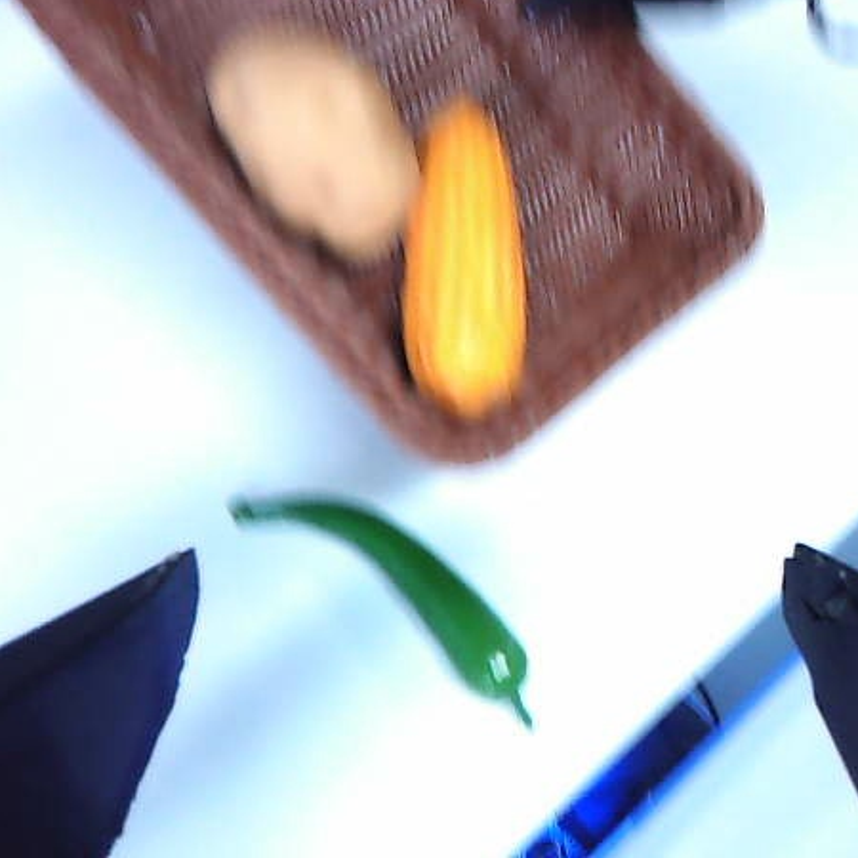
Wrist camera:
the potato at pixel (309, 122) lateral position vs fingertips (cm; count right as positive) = -6.8
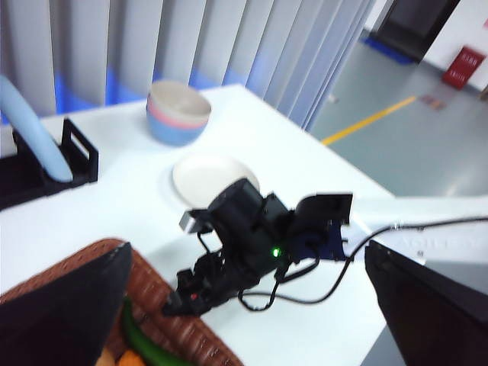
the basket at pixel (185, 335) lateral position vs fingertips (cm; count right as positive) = -8.7
